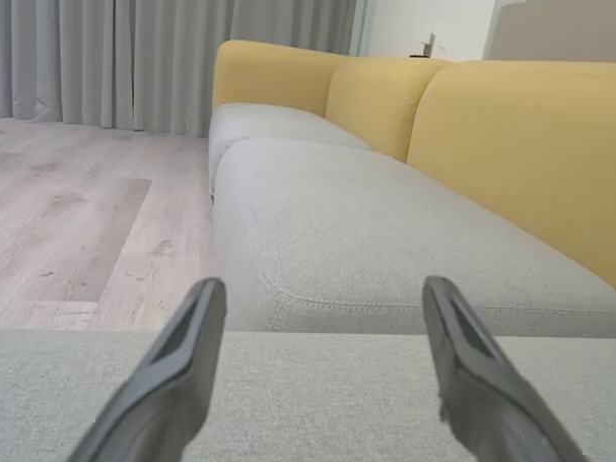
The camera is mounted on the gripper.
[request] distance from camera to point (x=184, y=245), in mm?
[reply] 1540 millimeters
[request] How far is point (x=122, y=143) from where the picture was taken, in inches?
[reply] 116.0 inches
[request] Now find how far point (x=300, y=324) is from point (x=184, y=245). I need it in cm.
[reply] 106.0 centimeters
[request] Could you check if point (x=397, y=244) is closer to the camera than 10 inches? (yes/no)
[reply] no
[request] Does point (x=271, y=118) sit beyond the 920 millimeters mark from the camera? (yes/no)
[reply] yes
